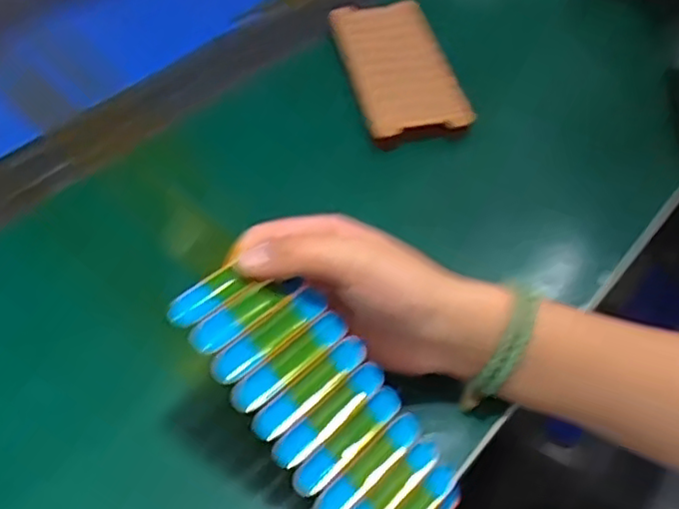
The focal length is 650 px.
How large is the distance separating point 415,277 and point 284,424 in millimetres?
93

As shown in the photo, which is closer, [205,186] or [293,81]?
[293,81]

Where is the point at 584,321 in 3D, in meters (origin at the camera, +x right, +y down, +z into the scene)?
(0.128, 0.035, 0.343)

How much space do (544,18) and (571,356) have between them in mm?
515

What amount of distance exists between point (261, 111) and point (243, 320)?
1.232ft

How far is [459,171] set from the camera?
2.576 ft

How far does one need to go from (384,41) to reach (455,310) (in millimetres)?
321

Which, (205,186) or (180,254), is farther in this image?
(205,186)

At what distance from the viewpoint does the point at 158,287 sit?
464mm

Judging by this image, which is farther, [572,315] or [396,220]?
[396,220]

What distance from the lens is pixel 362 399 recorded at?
31.8cm

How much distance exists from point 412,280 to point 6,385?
0.321 meters

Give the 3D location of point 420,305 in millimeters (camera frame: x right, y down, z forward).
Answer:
(38, 24, 307)

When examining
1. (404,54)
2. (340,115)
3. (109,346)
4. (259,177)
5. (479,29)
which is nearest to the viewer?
(109,346)

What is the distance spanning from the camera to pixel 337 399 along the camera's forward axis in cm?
31.3

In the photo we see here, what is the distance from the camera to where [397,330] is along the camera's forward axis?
320 mm

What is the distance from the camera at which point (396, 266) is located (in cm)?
31.2

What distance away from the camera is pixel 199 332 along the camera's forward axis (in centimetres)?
28.9

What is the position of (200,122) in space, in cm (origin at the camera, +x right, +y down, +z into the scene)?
(-14.4, -13.7, 67.3)

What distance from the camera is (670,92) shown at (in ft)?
1.944

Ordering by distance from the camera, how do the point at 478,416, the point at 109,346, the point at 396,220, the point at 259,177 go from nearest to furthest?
the point at 478,416, the point at 109,346, the point at 259,177, the point at 396,220

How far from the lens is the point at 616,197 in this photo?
746 mm

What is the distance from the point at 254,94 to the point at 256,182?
122 millimetres
